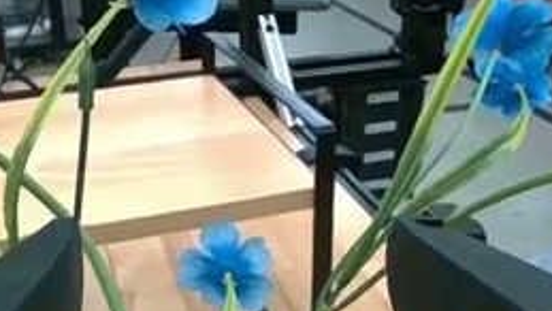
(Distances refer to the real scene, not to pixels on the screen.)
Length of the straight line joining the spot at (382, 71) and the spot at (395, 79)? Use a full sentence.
The spot at (395, 79) lies at a distance from the spot at (382, 71) of about 23 millimeters.
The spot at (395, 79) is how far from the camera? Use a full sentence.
The distance from the camera to the spot at (395, 79) is 956 millimeters.
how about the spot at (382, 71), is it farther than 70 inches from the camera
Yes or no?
no
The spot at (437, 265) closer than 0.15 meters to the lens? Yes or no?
yes
